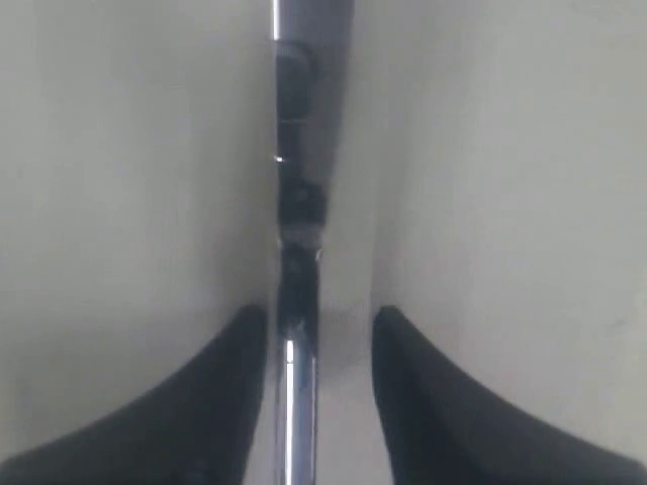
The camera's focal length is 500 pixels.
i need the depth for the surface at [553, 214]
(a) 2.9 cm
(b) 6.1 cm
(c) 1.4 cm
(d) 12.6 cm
(d) 12.6 cm
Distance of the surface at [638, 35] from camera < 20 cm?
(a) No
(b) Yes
(b) Yes
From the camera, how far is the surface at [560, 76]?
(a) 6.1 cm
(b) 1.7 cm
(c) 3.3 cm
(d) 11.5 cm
(d) 11.5 cm
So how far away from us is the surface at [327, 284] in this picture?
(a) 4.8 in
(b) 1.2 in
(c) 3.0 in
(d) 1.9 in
(a) 4.8 in
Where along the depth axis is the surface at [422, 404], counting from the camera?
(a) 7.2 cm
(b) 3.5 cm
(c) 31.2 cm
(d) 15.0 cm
(a) 7.2 cm
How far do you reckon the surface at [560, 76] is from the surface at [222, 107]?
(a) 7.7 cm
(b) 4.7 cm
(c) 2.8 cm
(a) 7.7 cm
